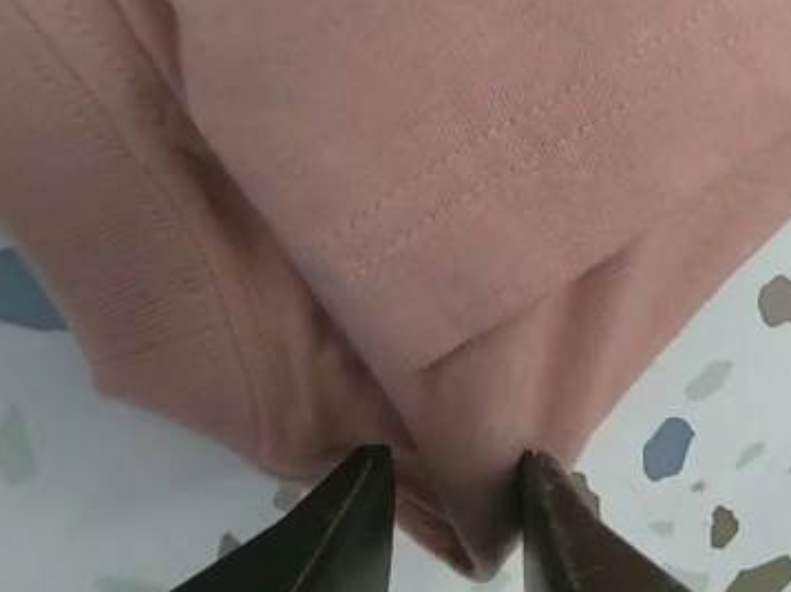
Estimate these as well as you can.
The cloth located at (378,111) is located 6.2 cm from the end effector's fingertips.
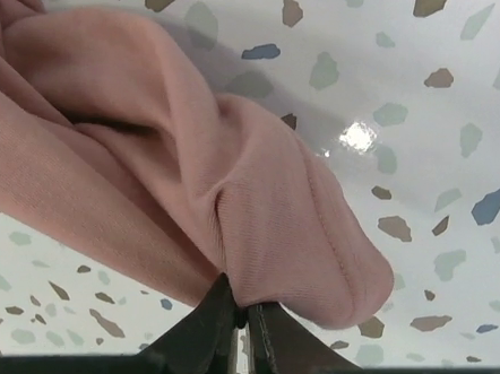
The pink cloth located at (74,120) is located 11.0 cm from the end effector's fingertips.
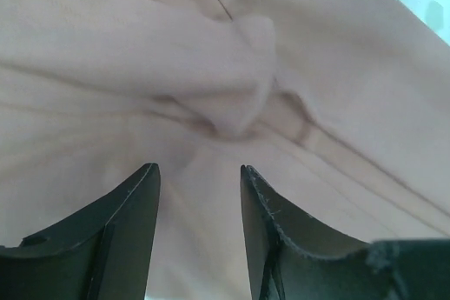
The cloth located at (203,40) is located 6.7 cm from the end effector's fingertips.
